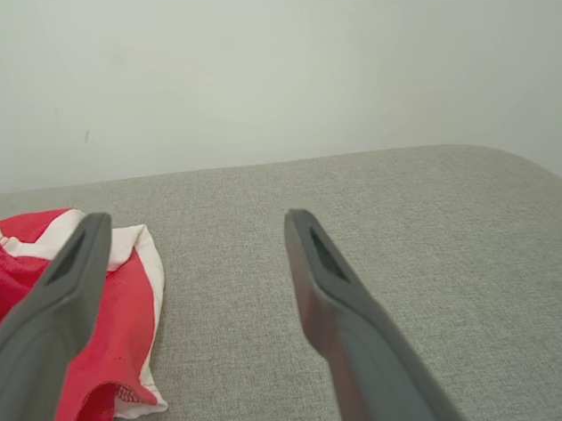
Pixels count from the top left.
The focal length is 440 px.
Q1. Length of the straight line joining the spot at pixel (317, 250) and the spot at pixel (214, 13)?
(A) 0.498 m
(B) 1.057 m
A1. A

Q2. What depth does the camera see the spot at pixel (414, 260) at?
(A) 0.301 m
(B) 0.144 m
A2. A

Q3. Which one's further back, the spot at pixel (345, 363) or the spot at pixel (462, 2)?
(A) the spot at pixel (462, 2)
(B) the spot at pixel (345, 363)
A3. A

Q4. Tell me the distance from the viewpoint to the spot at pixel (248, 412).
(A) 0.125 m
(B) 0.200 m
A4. B

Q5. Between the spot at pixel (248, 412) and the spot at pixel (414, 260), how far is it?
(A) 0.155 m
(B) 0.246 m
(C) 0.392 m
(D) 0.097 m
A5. A

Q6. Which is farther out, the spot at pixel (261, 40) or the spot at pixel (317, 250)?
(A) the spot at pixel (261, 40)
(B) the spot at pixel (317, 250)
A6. A

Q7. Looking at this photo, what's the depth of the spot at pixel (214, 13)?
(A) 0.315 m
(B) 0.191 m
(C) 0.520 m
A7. C

